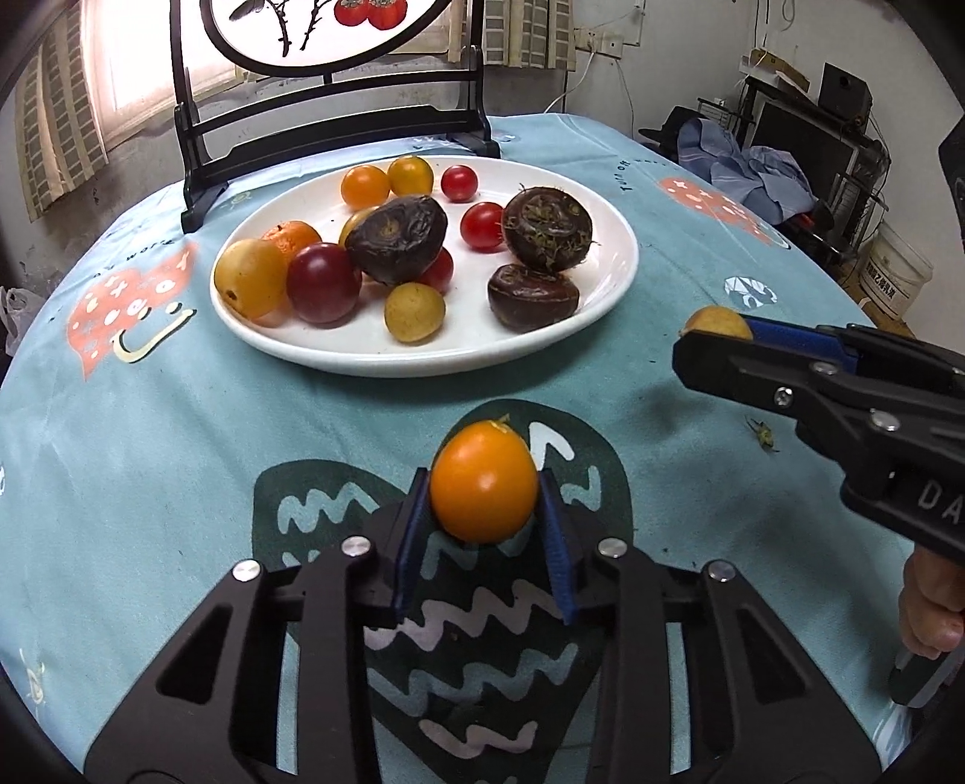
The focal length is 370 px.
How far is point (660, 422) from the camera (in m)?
0.15
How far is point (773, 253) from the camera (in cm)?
26.3
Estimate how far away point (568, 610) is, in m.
0.07
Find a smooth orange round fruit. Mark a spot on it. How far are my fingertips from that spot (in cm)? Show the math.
Where the fingertips would meet: pixel (482, 479), depth ≈ 13.1 cm
Smooth orange round fruit: pixel (484, 490), depth ≈ 10.1 cm
Ahead = object depth - fingertip depth = 10.1 - 13.1 = -3.0 cm
Right of the fingertips ≈ 0.1 cm
Down from the fingertips ≈ -0.5 cm
Distance = √(ahead² + right² + down²) = √((-3.0)² + 0.1² + (-0.5)²) = 3.0 cm
